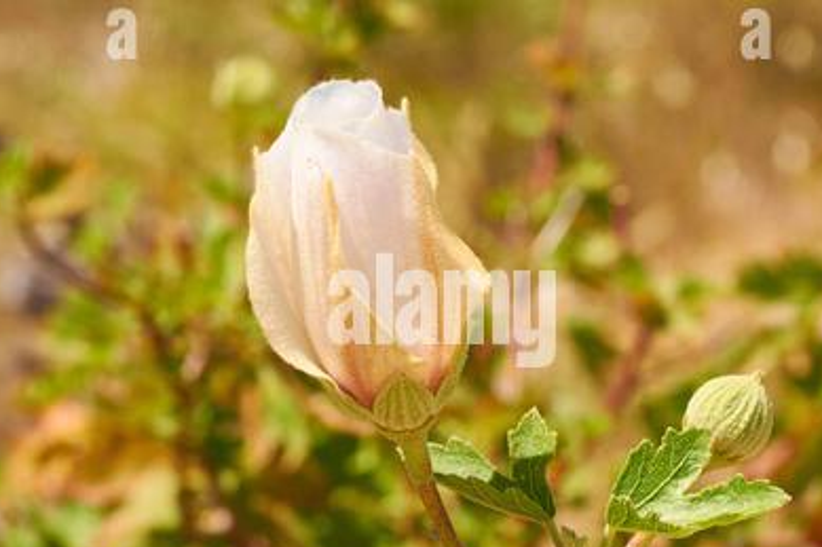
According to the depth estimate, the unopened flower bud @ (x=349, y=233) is 25.3cm from the camera.
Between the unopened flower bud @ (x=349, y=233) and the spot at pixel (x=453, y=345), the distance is 2.1cm.
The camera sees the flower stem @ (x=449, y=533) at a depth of 26.9cm.
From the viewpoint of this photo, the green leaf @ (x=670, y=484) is 26.3cm away.
